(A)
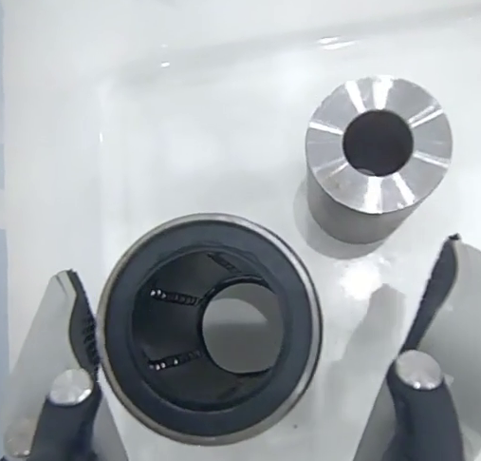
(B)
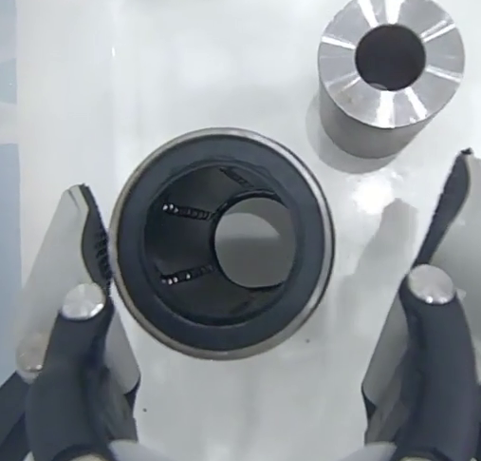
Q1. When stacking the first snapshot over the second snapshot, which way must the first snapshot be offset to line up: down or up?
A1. Up

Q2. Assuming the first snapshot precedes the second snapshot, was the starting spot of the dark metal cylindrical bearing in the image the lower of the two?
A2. Yes

